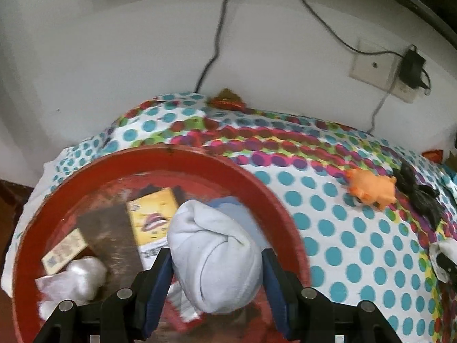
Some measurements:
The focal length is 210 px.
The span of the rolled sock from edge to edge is 4.5 centimeters.
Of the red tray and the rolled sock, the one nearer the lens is the rolled sock.
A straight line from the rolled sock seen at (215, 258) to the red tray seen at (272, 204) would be 12.1 centimeters long.
